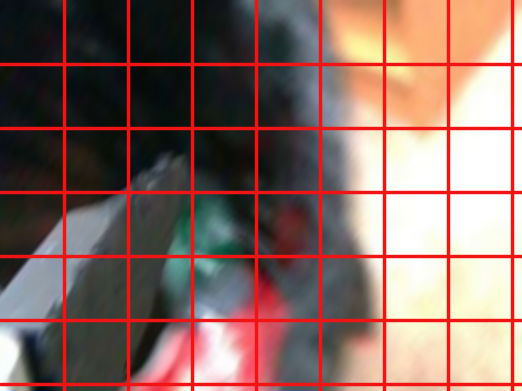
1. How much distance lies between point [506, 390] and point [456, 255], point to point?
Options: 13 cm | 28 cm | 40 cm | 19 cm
13 cm
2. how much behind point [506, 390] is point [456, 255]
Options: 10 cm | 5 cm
10 cm
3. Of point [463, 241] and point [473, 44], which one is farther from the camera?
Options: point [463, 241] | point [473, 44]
point [473, 44]
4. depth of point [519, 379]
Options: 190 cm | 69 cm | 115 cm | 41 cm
41 cm
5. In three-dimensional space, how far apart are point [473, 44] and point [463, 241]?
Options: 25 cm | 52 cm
25 cm
